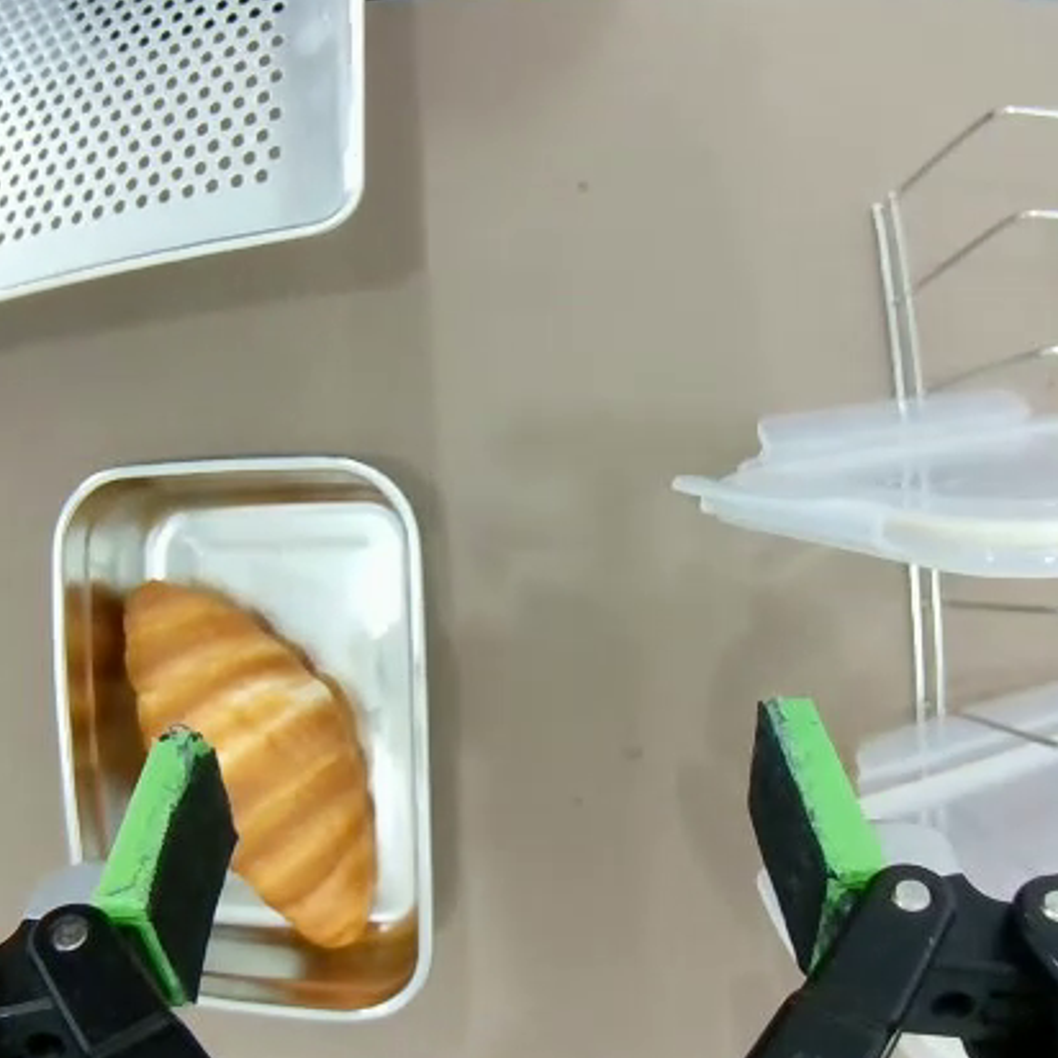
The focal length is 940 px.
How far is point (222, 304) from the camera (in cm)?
34.4
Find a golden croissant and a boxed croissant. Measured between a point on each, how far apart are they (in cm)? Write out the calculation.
Golden croissant: pixel (211, 671), depth ≈ 30.5 cm
Boxed croissant: pixel (240, 604), depth ≈ 34.1 cm
Difference in the image plane ≈ 2.0 cm
Depth difference = 34.1 - 30.5 = 3.6 cm
Distance = √(difference in the image plane² + depth difference²) = √(2.0² + 3.6²) = 4.1 cm
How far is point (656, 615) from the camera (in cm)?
33.0
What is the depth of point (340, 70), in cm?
25.5
